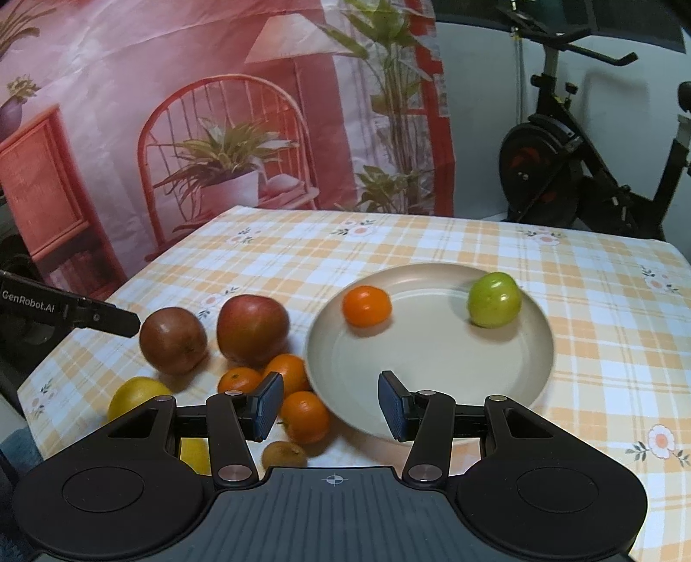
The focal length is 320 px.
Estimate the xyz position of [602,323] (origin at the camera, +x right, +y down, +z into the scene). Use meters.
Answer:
(0.245, 0.035, 0.233)

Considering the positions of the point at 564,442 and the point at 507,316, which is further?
the point at 507,316

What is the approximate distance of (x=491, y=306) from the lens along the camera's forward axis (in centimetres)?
23.2

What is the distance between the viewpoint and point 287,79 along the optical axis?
0.647 metres

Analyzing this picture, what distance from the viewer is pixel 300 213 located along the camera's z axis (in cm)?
57.4

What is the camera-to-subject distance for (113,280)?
62.0 centimetres

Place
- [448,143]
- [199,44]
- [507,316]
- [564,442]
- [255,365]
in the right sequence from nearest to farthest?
[564,442] < [507,316] < [255,365] < [199,44] < [448,143]

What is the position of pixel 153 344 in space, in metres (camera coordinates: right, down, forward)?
(-0.165, 0.053, 0.240)

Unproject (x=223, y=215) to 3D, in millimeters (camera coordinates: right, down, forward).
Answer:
(-263, -145, 656)

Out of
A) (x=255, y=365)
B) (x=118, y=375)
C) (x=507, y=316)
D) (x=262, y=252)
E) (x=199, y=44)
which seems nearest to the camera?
(x=507, y=316)

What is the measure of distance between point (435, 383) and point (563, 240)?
0.993 feet

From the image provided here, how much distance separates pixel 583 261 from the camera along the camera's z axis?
12.53 inches

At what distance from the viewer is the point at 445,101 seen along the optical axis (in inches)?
34.53

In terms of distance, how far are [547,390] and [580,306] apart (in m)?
0.119

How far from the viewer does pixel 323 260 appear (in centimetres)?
40.8

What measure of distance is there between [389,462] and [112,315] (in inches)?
8.01

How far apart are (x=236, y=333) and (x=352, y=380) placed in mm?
97

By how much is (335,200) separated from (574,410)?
0.778 meters

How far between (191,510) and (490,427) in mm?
72

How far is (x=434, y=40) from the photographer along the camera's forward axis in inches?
30.12

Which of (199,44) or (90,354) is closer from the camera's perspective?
(90,354)

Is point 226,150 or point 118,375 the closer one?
point 118,375

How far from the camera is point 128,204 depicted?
584 mm
